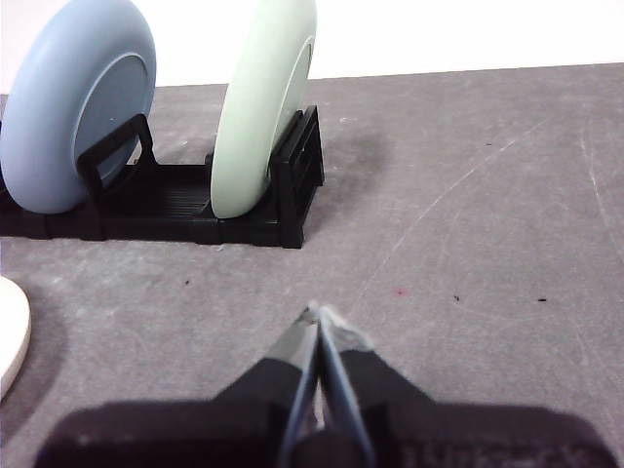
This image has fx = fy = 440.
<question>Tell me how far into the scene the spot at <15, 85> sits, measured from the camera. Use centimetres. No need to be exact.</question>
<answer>29 cm</answer>
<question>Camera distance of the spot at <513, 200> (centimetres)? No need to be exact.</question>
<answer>39 cm</answer>
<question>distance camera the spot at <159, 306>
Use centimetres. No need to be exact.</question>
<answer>32 cm</answer>
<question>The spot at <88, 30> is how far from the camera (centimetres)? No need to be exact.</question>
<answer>31 cm</answer>
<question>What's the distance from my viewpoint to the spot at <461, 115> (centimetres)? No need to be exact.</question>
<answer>55 cm</answer>
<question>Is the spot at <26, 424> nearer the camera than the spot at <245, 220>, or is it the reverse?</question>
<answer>The spot at <26, 424></answer>
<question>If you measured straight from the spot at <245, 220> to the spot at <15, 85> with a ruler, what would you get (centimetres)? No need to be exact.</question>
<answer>18 cm</answer>
